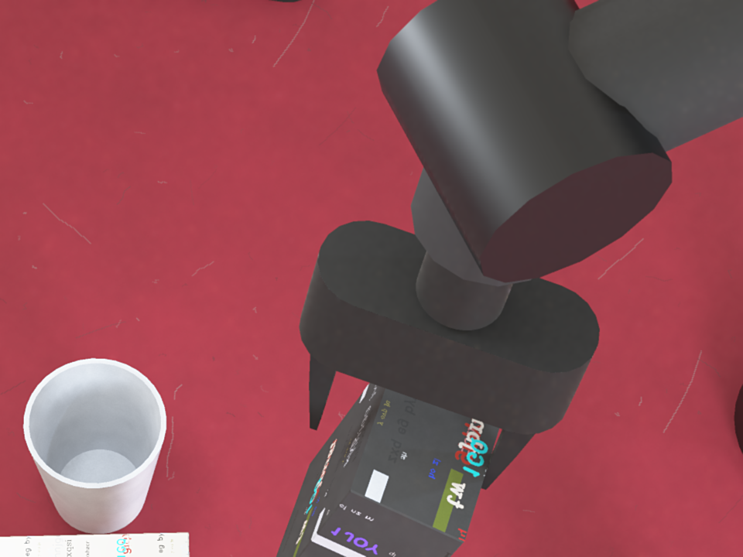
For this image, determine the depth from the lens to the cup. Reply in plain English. The cup sits about 1.53 meters away.
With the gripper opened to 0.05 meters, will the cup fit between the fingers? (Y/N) N
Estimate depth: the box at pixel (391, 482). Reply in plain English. About 1.21 meters from the camera.
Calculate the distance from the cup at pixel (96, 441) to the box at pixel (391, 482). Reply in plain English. I'd say 0.36 meters.
